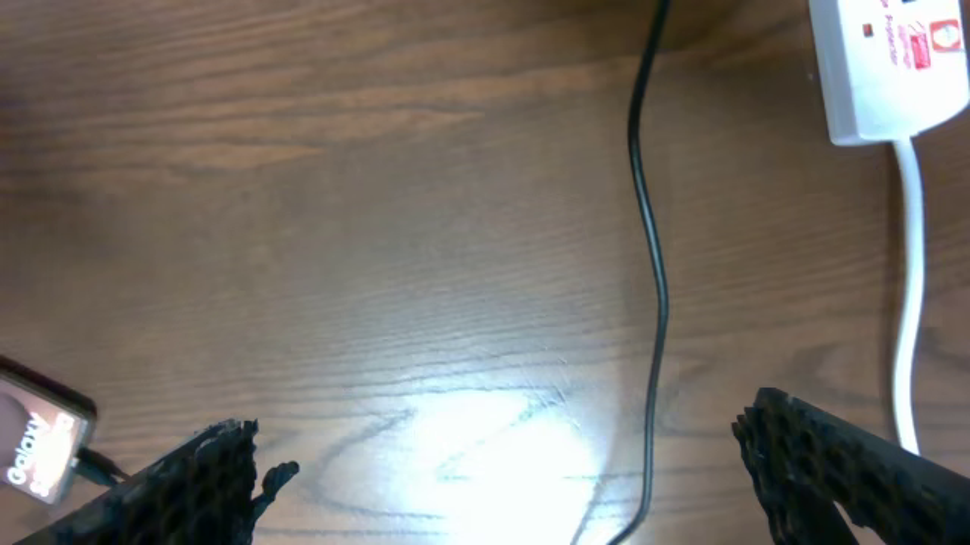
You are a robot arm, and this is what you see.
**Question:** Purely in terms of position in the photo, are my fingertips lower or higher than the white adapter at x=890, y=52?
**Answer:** lower

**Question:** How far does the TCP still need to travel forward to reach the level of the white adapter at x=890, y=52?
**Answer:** 0.216 m

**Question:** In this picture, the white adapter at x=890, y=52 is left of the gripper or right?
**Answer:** right

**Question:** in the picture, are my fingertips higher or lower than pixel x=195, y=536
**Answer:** higher

